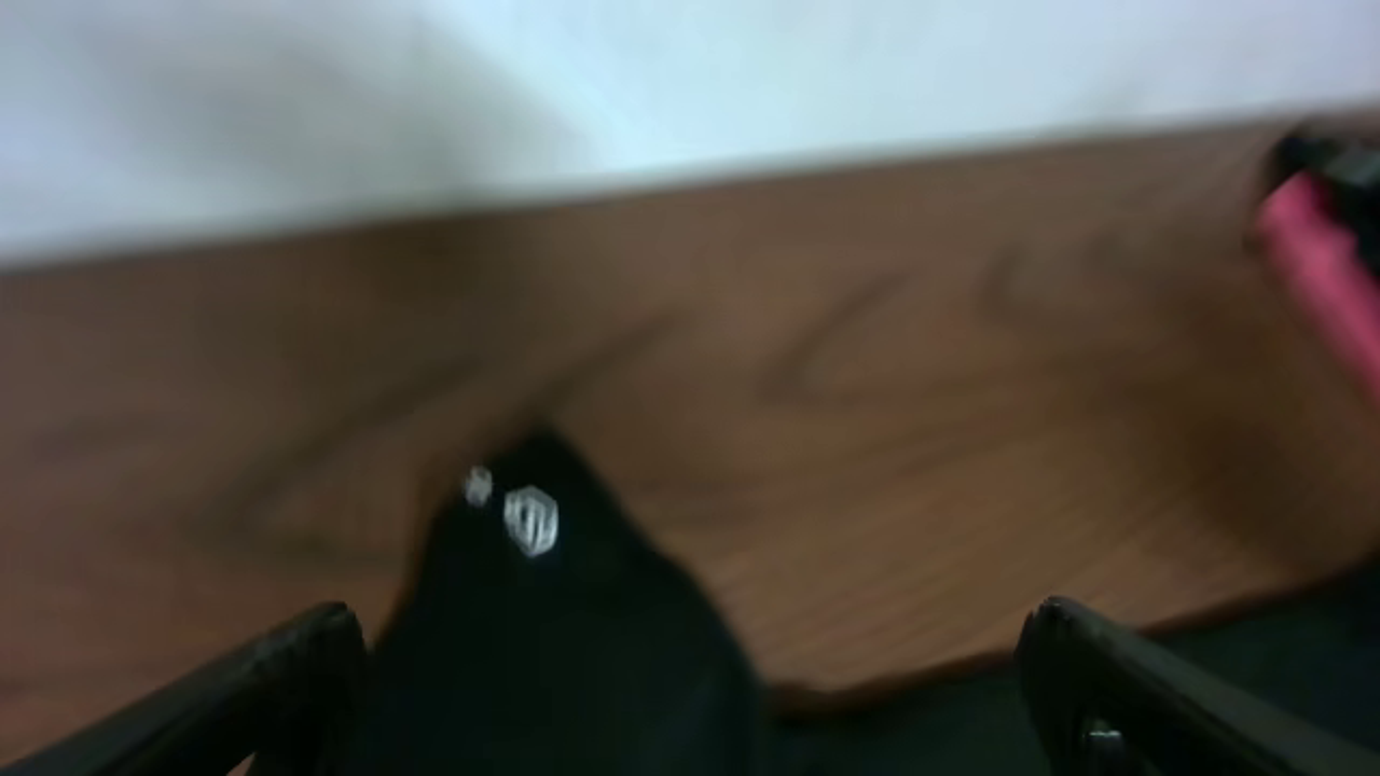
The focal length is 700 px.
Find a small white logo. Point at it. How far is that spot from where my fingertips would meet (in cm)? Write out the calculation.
Where the fingertips would meet: at (688, 636), depth ≈ 9.5 cm
Small white logo: at (529, 507), depth ≈ 24.0 cm
Ahead = object depth - fingertip depth = 24.0 - 9.5 = 14.5 cm
Right of the fingertips ≈ -5.6 cm
Down from the fingertips ≈ 0.7 cm
Total distance = sqrt(ahead^2 + right^2 + down^2) = sqrt(14.5^2 + (-5.6)^2 + 0.7^2) = 15.6 cm
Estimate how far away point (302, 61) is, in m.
0.197
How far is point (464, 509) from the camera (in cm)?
23.3
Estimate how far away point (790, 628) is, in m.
0.253
